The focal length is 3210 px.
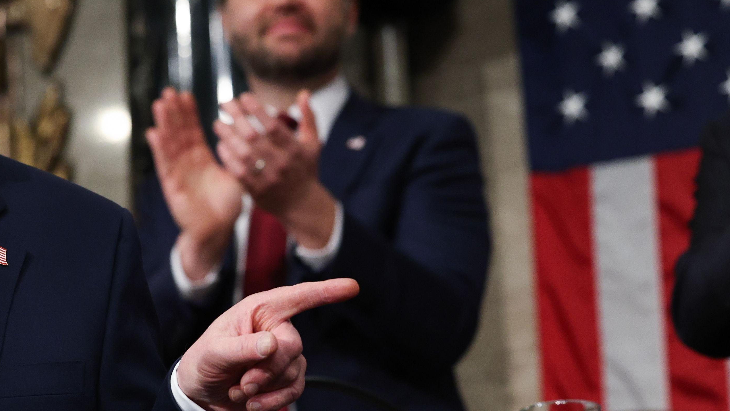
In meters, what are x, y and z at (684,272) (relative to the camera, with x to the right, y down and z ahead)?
(0.60, 0.13, 6.05)

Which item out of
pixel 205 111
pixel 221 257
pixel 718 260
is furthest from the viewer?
pixel 205 111

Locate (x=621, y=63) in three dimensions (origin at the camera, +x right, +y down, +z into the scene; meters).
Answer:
(0.89, -0.49, 11.21)

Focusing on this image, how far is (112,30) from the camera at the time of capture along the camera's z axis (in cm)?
1317

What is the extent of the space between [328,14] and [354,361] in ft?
4.59

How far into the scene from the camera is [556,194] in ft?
37.1

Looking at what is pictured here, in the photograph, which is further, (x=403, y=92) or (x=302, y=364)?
(x=403, y=92)

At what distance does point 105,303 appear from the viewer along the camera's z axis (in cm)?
428

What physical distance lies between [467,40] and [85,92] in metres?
1.91

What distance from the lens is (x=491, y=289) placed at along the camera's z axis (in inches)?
458

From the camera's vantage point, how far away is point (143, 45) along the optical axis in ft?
36.6

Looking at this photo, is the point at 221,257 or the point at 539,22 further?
the point at 539,22

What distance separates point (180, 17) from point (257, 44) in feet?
10.1

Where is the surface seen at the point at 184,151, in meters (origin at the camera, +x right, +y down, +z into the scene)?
(-0.42, -0.12, 7.37)

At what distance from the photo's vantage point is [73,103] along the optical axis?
13.1 meters

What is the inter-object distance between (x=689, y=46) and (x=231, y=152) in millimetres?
4448

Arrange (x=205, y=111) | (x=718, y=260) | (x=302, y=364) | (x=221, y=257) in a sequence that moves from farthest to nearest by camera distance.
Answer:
1. (x=205, y=111)
2. (x=221, y=257)
3. (x=718, y=260)
4. (x=302, y=364)

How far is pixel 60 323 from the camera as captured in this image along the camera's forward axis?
415 centimetres

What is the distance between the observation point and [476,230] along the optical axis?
7.49m

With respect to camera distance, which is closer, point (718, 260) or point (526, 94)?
point (718, 260)

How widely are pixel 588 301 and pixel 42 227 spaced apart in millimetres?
6818

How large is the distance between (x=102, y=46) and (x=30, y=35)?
418mm

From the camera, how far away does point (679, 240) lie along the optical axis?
10.8m
